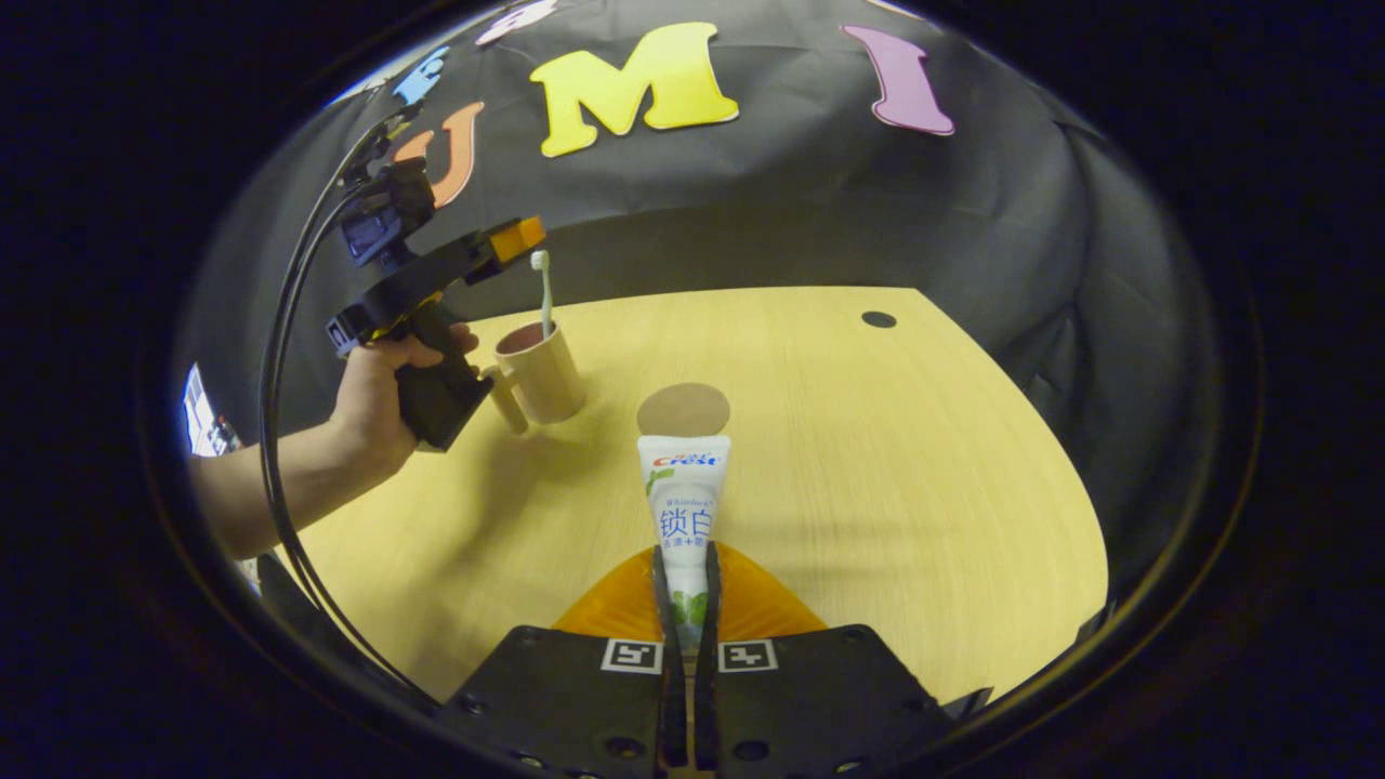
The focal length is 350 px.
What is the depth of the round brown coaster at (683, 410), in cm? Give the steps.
Real span ≈ 9.2 cm
Edge pixels: (637, 409), (729, 409)
Span in pixels = 729 - 637 = 92 px
Depth = focal length * real span / span in pixels = 350 * 9.2 / 92 = 35.0 cm
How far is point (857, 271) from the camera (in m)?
0.505
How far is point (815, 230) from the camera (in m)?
0.463
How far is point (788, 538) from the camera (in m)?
0.220
